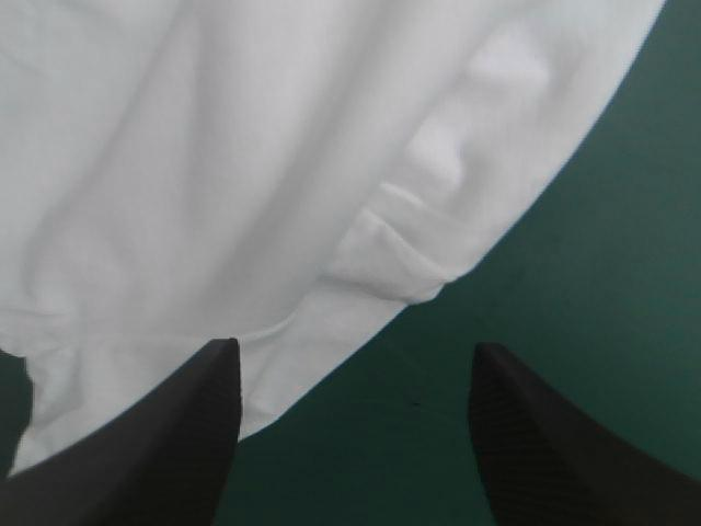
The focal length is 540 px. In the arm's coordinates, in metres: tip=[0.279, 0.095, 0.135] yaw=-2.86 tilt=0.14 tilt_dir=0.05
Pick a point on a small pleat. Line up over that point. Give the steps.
Small pleat: at (400, 258)
Where the gripper would land: (375, 288)
Error right in the picture ≈ 0.007 m
Error up in the picture ≈ 0.014 m
Picture right, in the arm's axes = (cos(yaw), sin(yaw)) = (cos(-2.86), sin(-2.86)) = (-0.961, -0.278)
Picture up, in the arm's axes = (-sin(yaw), cos(yaw)) = (0.278, -0.961)
Move = error right × picture right + error up × picture up = 0.007 × (-0.961, -0.278) + 0.014 × (0.278, -0.961) = (-0.003, -0.015) m
Target = tip + move = (0.279, 0.095) + (-0.003, -0.015) = (0.276, 0.080) m
Length of the move = √((-0.003)² + (-0.015)²) = 0.015 m
Lined up before the move (within 0.02 m)? 0.015 < 0.02, so yes
